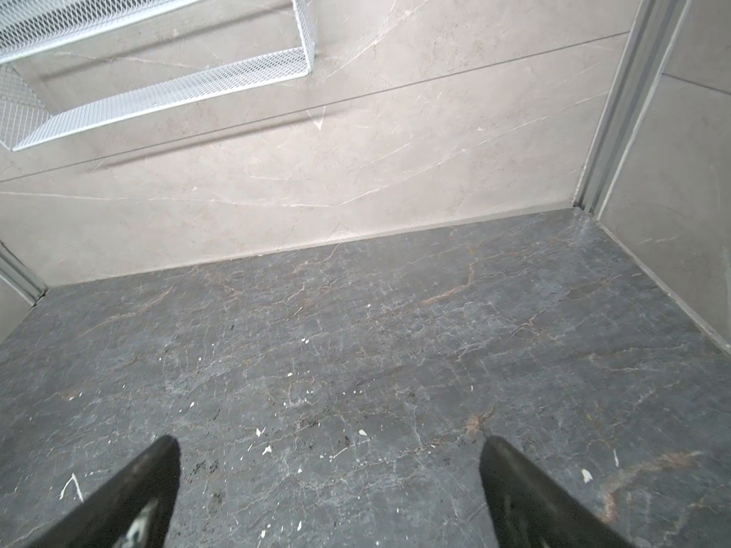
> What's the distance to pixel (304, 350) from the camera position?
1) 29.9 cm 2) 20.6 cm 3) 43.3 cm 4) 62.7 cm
3
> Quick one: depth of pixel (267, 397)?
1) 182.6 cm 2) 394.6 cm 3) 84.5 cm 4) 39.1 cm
4
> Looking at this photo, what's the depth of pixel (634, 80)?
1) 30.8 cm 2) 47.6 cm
2
